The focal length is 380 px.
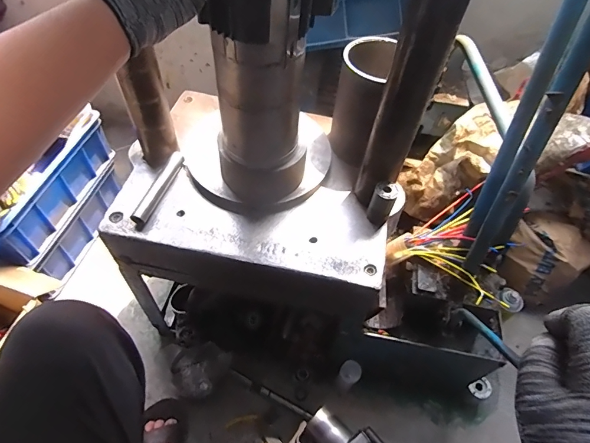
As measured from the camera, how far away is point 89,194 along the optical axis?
1041 mm

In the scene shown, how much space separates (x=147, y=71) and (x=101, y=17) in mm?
250

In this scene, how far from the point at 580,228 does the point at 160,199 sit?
1.027m

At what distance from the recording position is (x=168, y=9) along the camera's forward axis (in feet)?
1.106

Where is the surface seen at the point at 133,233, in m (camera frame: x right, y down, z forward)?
(-0.254, 0.018, 0.611)

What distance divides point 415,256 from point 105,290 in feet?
2.849

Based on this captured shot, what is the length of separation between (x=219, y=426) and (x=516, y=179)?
763 millimetres

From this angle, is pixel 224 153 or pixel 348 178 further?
pixel 348 178

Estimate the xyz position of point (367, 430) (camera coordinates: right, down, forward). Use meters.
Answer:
(0.161, 0.460, 0.839)

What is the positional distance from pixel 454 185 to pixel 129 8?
2.098ft

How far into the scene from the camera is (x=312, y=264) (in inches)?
23.63

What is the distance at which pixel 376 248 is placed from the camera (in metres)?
0.624

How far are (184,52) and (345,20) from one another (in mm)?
645

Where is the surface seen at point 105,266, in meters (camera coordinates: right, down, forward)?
(-0.544, 0.130, 1.114)

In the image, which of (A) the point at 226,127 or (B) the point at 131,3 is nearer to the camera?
(B) the point at 131,3

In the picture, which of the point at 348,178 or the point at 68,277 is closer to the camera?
the point at 348,178

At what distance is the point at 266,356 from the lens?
2.870ft

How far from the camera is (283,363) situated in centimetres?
88.3

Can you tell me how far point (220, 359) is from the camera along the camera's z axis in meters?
0.832

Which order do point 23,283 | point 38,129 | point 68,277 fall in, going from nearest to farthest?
point 38,129, point 23,283, point 68,277

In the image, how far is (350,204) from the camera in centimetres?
67.3

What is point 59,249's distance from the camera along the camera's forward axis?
3.128ft

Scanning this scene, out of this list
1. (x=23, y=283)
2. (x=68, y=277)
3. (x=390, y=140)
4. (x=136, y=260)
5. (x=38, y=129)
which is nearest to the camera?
(x=38, y=129)
